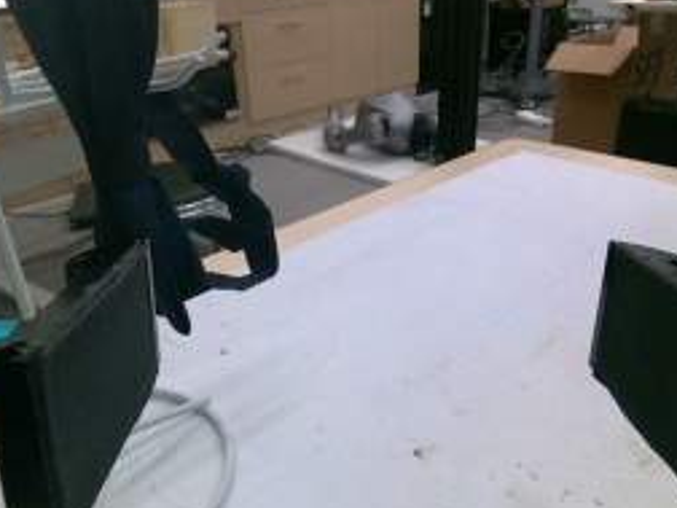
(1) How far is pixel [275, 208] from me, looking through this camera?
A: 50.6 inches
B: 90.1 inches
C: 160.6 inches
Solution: B: 90.1 inches
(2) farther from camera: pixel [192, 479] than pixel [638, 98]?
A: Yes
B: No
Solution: B: No
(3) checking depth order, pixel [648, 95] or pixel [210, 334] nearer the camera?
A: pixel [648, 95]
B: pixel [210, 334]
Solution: B: pixel [210, 334]
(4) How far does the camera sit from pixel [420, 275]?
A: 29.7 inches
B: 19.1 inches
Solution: B: 19.1 inches
